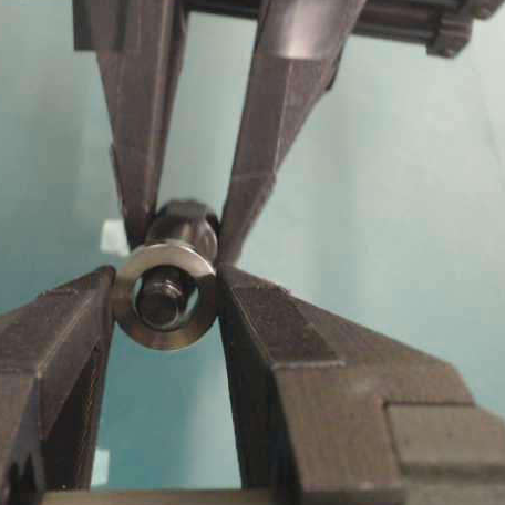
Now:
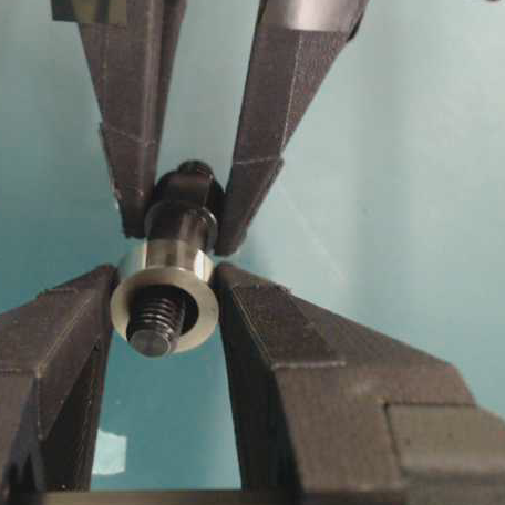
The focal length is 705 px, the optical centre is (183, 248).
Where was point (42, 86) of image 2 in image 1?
[39, 141]
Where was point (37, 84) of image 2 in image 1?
[34, 139]
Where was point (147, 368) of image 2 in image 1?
[131, 390]
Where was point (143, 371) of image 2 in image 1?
[127, 393]
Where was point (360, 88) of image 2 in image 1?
[322, 155]
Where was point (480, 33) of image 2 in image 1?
[425, 115]
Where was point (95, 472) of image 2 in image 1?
hidden
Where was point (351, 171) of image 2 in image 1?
[315, 225]
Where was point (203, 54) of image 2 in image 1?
[183, 121]
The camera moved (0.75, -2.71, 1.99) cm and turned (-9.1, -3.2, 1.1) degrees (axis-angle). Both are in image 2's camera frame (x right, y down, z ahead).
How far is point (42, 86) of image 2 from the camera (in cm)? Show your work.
In image 1: (39, 141)
Lens distortion: small
Corrected for the turn = (39, 141) rotated by (9.1, 3.2, -1.1) degrees = (72, 27)
Disparity in y = 27 - 86 = -59 px
Pixels from centre = 27 - 248 = -221 px
Depth = (focal length × move down - pixels from centre × move ahead) / disparity = (705 × (-2.71) - (-221) × 1.99) / (-59) = (-1910.55 - (-439.79)) / (-59) = -1470.76 / (-59) = 24.9 cm
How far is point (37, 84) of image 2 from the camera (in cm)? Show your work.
In image 1: (34, 139)
Lens distortion: small
Corrected for the turn = (34, 139) rotated by (9.1, 3.2, -1.1) degrees = (67, 25)
Disparity in y = 25 - 84 = -59 px
Pixels from centre = 25 - 248 = -223 px
Depth = (focal length × move down - pixels from centre × move ahead) / disparity = (705 × (-2.71) - (-223) × 1.99) / (-59) = (-1910.55 - (-443.77)) / (-59) = -1466.78 / (-59) = 24.9 cm
